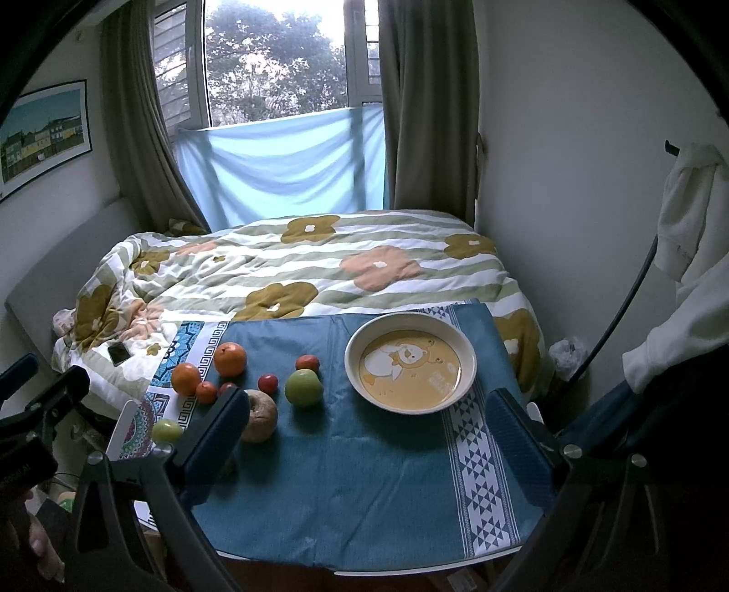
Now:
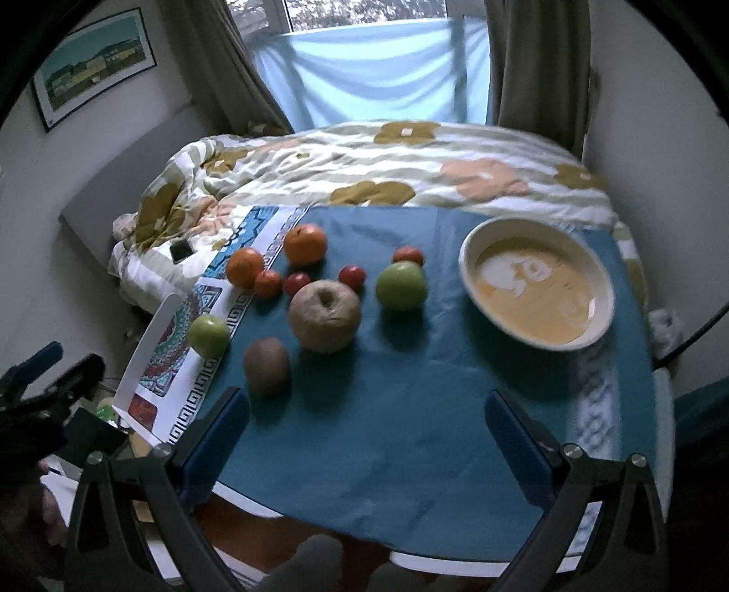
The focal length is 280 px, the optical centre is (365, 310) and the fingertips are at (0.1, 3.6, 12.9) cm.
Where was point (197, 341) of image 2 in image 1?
[161, 440]
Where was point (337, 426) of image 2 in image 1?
[275, 491]
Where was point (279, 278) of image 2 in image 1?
[214, 388]
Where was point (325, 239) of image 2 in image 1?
[245, 354]
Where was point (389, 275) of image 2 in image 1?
[294, 381]
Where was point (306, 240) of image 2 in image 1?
[231, 358]
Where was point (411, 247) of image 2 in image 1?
[309, 355]
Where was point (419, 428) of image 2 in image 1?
[333, 485]
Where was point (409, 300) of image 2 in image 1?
[310, 398]
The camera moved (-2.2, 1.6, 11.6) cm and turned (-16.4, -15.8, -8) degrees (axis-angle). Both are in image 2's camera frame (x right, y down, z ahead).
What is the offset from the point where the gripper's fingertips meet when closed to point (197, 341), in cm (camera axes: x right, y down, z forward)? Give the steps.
In image 1: (161, 440)
Lens distortion: too large to triangulate
Depth ≈ 27.8 cm
Right of the camera ≈ -19.3 cm
Down from the camera ≈ 3.5 cm
From the fingertips = (right, down, depth) - fingertips = (-19.3, 3.5, 27.8) - (0.1, 3.6, 12.9) = (-19.4, -0.1, 14.9) cm
Would the fingertips close on that exact spot? no
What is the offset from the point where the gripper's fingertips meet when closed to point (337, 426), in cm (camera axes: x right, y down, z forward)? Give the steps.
In image 1: (275, 491)
Lens distortion: too large to triangulate
Depth ≈ 24.2 cm
Right of the camera ≈ -2.5 cm
Down from the camera ≈ 10.6 cm
From the fingertips = (right, down, depth) - fingertips = (-2.5, 10.6, 24.2) - (0.1, 3.6, 12.9) = (-2.6, 7.0, 11.3) cm
Would the fingertips close on that exact spot? no
